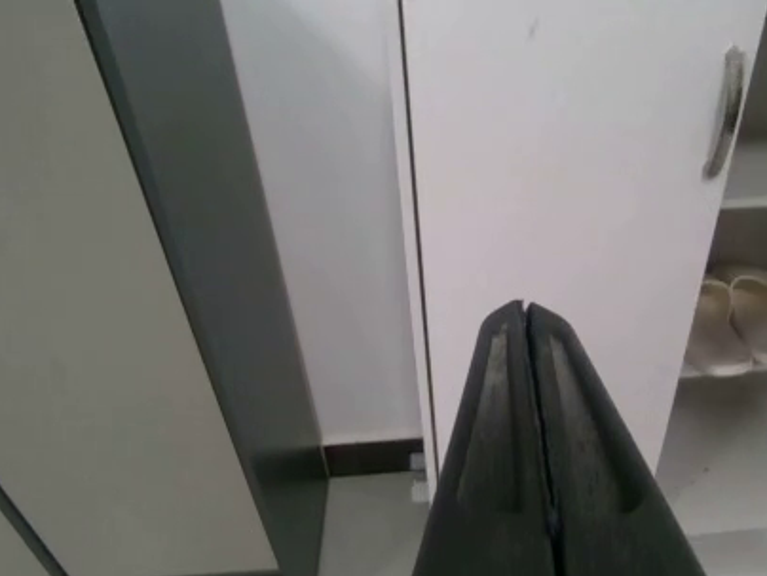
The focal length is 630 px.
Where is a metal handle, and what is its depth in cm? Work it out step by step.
Pixel: (735, 57)
Opposite edges: (715, 175), (740, 50)
Size in the image = √((740 − 715)² + (175 − 50)²) = 127 px
Physical size ≈ 7.6 cm
Depth = focal length × physical size / size in the image = 630 × 7.6 / 127 = 37.7 cm
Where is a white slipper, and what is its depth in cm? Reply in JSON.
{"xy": [766, 305], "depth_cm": 66.6}
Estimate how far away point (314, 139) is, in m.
0.616
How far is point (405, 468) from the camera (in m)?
0.904
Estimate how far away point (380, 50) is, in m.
0.574
